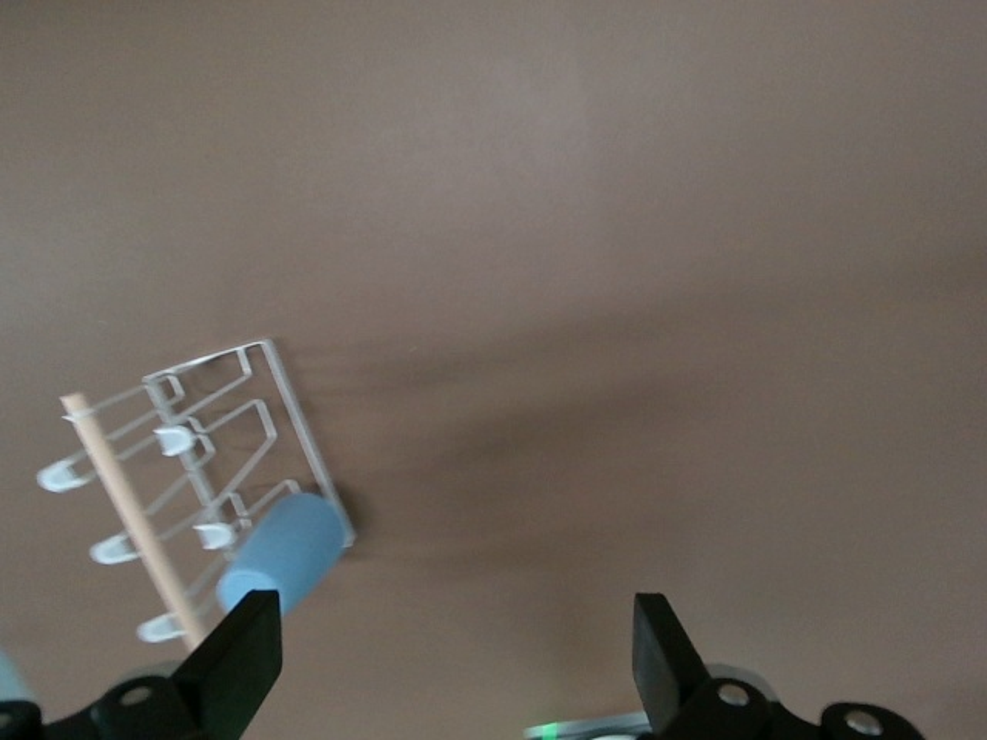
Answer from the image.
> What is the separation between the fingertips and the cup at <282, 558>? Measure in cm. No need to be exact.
The cup at <282, 558> sits 38 centimetres from the gripper's fingertips.
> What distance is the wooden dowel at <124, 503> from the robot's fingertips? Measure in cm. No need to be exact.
The wooden dowel at <124, 503> sits 38 centimetres from the gripper's fingertips.
